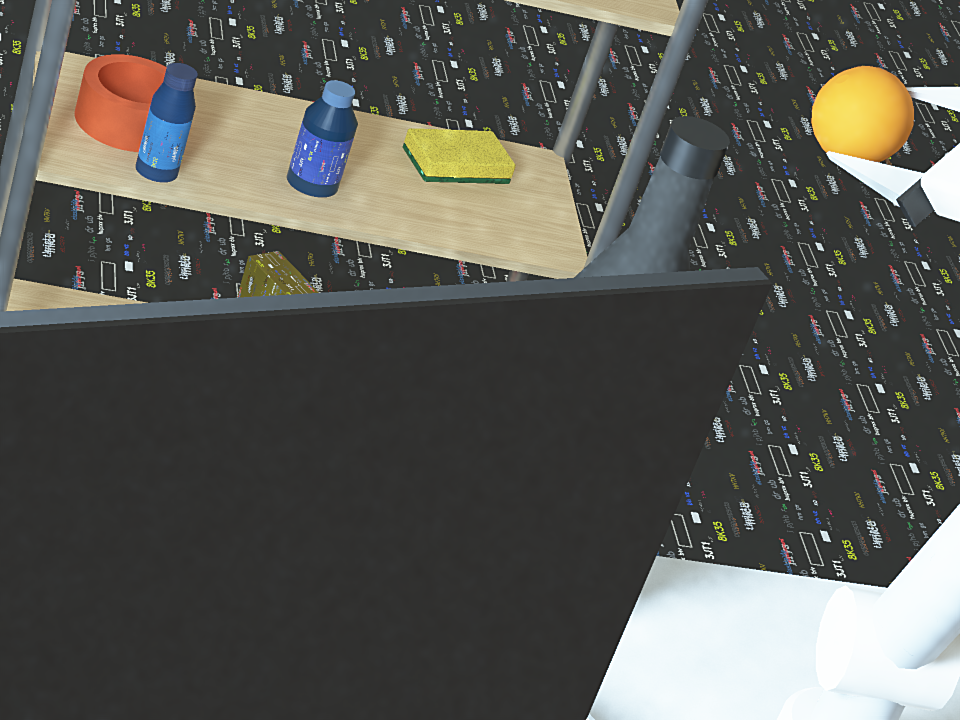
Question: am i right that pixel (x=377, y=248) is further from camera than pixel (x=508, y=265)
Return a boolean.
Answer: true

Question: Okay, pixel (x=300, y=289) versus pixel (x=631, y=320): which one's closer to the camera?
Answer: pixel (x=631, y=320)

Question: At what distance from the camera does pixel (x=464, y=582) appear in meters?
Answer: approximately 0.75 m

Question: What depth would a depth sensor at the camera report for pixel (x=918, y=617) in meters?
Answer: approximately 1.24 m

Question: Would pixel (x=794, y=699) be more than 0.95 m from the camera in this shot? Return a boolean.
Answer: true

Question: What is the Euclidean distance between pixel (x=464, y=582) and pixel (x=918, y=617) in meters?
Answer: approximately 0.54 m

